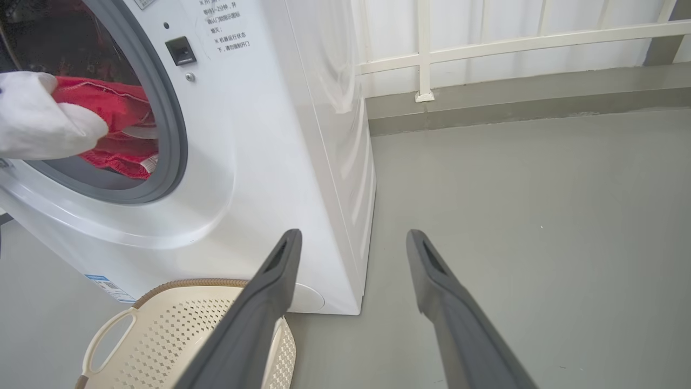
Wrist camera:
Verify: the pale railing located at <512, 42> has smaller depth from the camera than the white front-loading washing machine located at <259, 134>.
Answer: No.
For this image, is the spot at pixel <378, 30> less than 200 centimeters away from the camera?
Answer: Yes.
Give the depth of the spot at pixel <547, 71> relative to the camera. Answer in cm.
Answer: That's 91.0 centimeters.
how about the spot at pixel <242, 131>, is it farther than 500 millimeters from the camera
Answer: No.
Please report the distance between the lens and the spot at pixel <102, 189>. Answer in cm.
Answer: It's 38.4 centimeters away.
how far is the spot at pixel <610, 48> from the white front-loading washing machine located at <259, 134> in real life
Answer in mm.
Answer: 1191 millimeters or so.
